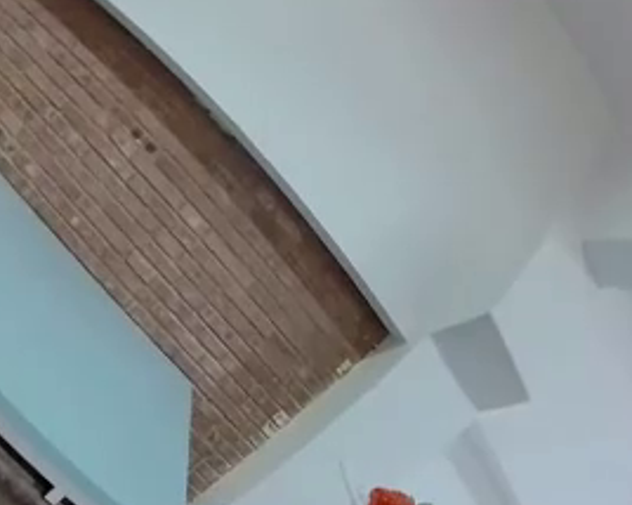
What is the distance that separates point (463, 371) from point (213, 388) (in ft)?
2.96

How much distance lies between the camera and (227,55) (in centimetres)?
110.3

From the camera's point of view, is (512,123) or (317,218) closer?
(317,218)

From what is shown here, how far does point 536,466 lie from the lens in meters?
1.50

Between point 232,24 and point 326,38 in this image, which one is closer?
point 232,24

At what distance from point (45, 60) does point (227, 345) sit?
125.4cm

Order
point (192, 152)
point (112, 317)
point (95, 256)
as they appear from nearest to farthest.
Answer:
point (112, 317), point (95, 256), point (192, 152)

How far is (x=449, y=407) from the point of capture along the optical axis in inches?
48.72

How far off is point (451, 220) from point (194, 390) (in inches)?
43.35

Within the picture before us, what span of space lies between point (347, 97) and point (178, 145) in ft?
1.92

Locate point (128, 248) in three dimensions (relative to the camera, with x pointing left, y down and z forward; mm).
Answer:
(615, -33, 1089)

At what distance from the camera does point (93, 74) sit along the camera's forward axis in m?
1.08

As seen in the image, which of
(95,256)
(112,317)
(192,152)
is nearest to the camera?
(112,317)

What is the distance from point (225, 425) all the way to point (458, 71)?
5.287 feet

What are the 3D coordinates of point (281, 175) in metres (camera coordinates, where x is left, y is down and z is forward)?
(0.101, -0.240, 1.134)

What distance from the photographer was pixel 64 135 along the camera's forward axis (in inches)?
40.93

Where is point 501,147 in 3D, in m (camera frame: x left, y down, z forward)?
(-0.729, -0.424, 1.428)

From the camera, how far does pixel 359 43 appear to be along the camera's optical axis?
4.124ft

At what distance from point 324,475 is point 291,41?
1455 mm

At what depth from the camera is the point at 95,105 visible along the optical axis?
1.08 m

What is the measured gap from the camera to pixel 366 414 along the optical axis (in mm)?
1125

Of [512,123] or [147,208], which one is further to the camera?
[512,123]

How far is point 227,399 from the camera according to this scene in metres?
1.17
